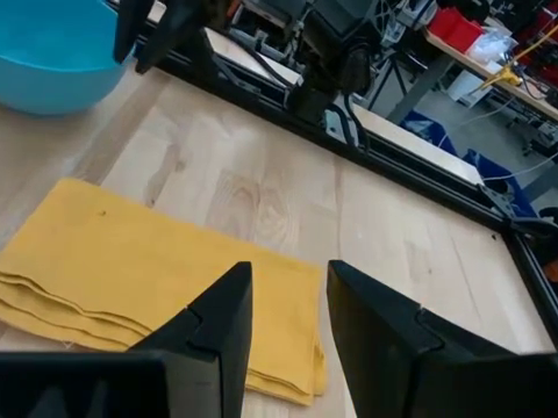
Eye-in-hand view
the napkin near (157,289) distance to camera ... 25.7 cm
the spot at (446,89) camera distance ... 388.9 cm
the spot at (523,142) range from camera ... 404.3 cm
